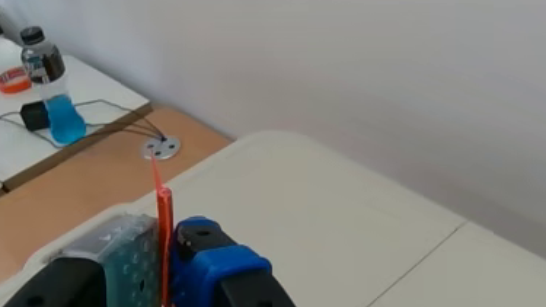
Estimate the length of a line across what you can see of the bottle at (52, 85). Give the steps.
Physical size ≈ 22.6 cm
Endpoints: (28, 27), (75, 140)
Apparent size = √((75 - 28)² + (140 - 27)²) = 122 px
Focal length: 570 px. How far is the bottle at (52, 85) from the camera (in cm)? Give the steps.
Distance = focal length × physical size / apparent size = 570 × 22.6 / 122 = 105.6 cm
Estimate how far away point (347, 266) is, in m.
0.519
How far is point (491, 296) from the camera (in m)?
0.474
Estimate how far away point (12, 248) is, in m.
0.932
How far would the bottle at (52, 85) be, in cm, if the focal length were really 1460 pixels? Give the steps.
Distance = focal length × physical size / apparent size = 1460 × 22.6 / 122 = 270.5 cm
